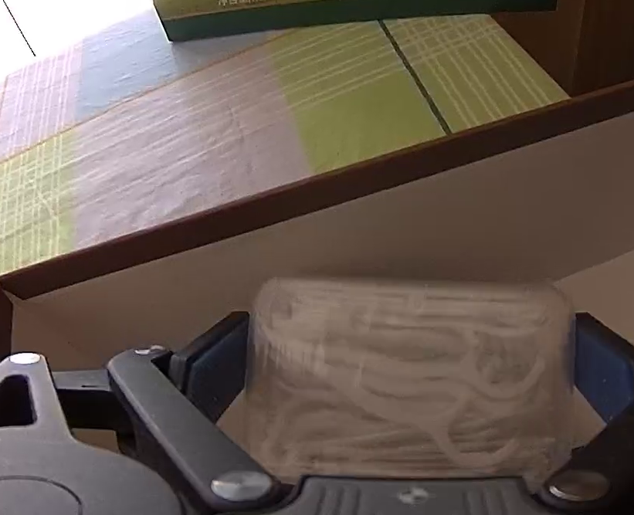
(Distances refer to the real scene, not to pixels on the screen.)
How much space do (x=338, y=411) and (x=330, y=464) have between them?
13mm

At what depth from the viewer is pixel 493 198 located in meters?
0.166

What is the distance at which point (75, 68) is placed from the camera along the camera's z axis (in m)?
0.396

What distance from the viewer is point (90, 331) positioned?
0.593 ft

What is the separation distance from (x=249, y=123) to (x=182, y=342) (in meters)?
0.167

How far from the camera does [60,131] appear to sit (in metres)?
0.361

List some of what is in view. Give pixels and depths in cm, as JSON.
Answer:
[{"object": "white-lined box", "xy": [347, 223], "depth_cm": 16.1}, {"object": "plaid tablecloth", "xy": [38, 169], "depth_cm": 34.7}]

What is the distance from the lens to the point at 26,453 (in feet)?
0.225

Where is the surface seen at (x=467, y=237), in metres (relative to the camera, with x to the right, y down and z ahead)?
(0.048, -0.006, 0.182)

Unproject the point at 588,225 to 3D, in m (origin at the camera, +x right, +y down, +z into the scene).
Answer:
(0.101, -0.010, 0.198)

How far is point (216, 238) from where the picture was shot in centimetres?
15.5

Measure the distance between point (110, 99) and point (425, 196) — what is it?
0.284 m

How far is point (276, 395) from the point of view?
134mm

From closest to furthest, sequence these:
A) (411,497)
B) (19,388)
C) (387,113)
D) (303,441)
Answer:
(411,497) < (19,388) < (303,441) < (387,113)

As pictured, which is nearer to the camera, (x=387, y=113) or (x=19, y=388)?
(x=19, y=388)

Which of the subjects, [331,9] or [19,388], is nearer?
[19,388]

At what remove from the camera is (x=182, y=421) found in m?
0.082

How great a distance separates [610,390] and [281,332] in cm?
7.5
